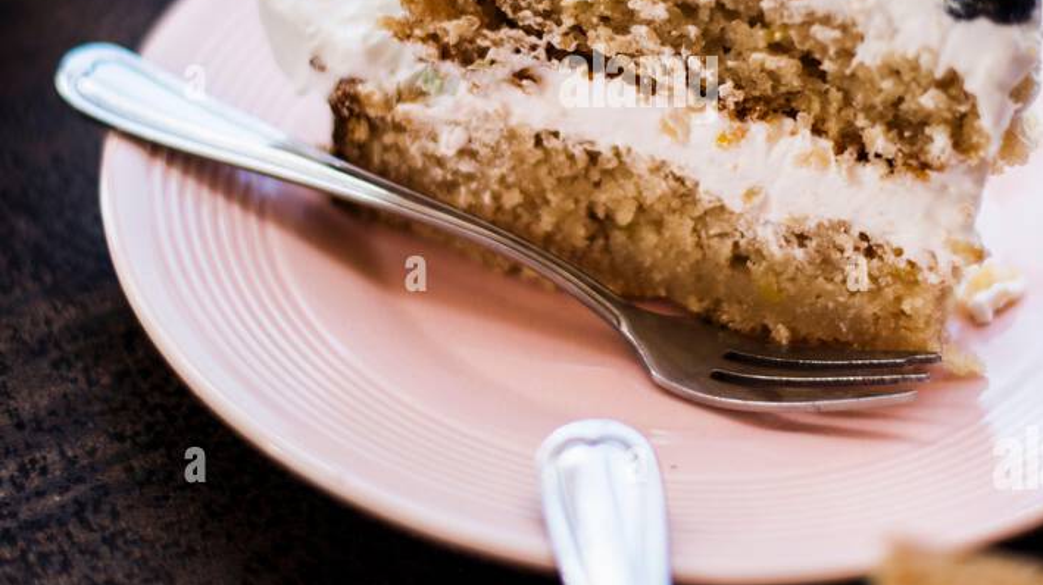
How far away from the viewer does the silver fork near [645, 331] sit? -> 47.0 centimeters
